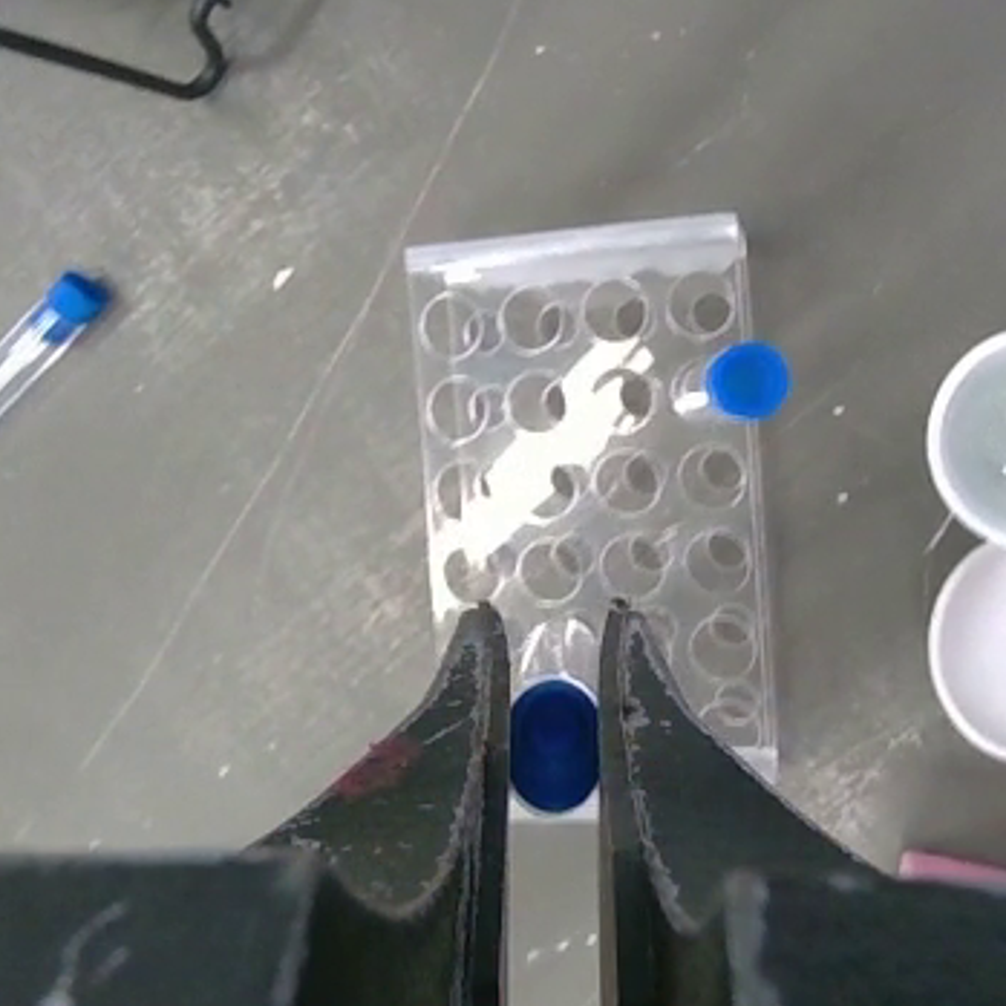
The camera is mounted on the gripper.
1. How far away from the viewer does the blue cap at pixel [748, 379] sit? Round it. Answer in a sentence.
Seen from the camera, the blue cap at pixel [748, 379] lies at a depth of 19 cm.
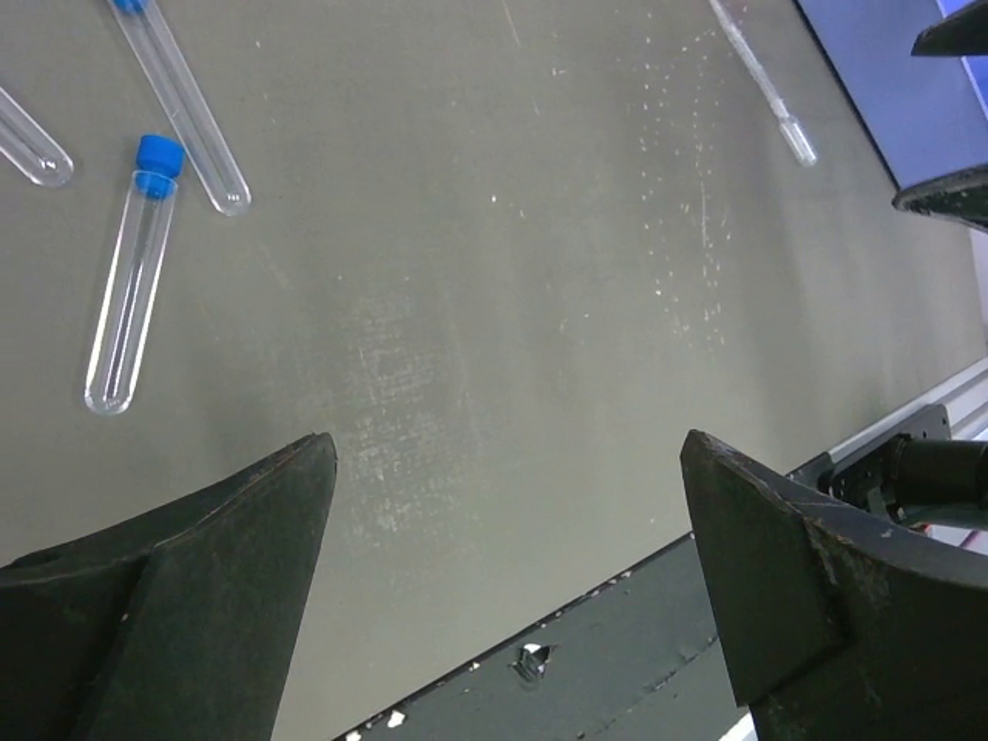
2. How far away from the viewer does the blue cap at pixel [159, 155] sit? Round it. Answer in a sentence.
Seen from the camera, the blue cap at pixel [159, 155] lies at a depth of 19 cm.
